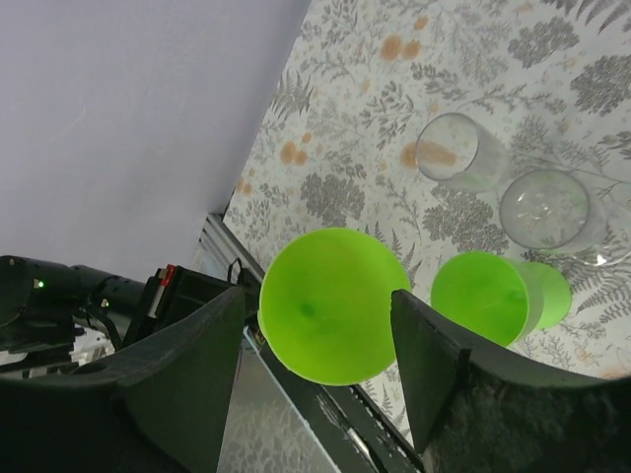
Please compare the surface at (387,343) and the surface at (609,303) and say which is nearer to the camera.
surface at (387,343)
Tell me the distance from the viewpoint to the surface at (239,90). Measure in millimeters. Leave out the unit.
822
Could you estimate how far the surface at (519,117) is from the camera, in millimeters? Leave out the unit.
460
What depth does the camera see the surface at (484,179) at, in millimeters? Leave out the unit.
317
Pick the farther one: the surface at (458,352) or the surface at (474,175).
surface at (474,175)
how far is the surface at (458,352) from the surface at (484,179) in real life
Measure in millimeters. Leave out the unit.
271
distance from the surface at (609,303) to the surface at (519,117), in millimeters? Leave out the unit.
230
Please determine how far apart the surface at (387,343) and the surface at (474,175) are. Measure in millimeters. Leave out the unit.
166
